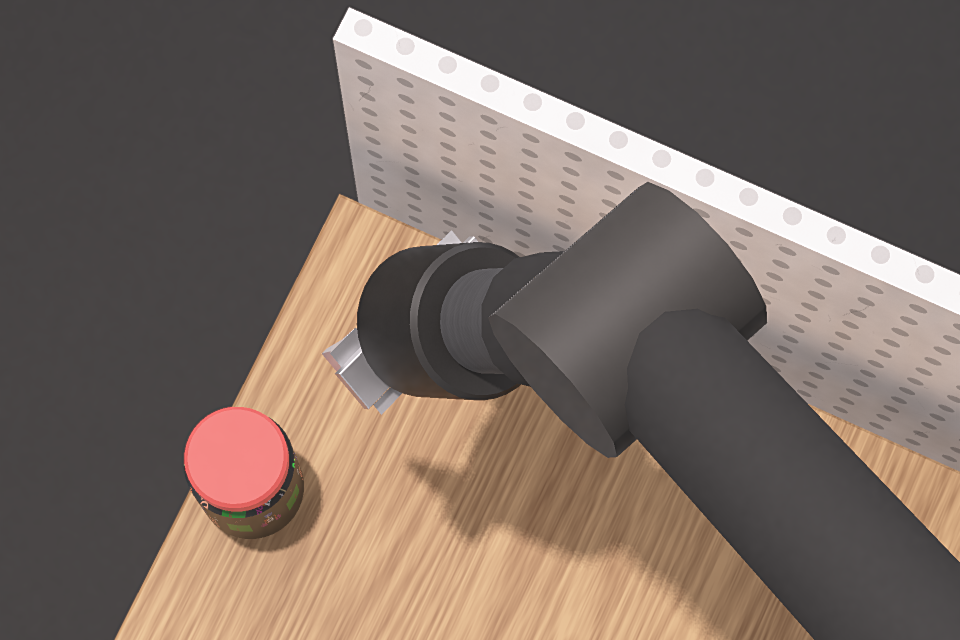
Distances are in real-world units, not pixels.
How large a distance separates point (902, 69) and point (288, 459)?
3.401ft

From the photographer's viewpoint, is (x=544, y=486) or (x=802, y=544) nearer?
(x=802, y=544)

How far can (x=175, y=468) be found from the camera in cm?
195.4

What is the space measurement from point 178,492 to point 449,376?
101.0 centimetres

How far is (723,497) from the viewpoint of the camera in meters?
0.811

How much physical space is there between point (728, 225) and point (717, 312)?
13.09 inches

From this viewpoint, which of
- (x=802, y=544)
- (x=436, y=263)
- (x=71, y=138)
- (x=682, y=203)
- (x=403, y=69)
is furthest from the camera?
(x=71, y=138)

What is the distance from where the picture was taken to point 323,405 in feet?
4.260

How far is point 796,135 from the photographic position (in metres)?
2.036

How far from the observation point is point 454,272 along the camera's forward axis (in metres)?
0.980

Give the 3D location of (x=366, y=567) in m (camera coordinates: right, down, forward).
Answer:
(-0.066, 0.143, 1.274)

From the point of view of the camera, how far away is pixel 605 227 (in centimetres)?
86.8

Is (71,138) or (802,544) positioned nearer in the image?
(802,544)

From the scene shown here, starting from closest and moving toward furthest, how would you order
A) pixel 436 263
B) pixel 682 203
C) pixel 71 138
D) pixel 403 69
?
pixel 682 203 → pixel 436 263 → pixel 403 69 → pixel 71 138

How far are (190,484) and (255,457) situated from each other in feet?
0.141

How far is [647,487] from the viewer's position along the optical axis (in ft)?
4.223

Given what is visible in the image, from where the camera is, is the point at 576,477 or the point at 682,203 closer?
the point at 682,203

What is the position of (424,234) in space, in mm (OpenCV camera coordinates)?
(-33, -52, 1325)

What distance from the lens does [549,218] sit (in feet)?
4.296

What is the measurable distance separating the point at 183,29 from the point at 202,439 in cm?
93.9

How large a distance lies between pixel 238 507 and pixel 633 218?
1.312ft

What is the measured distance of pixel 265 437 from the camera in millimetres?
1192

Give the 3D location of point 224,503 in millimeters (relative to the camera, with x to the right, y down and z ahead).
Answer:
(-137, 99, 1183)
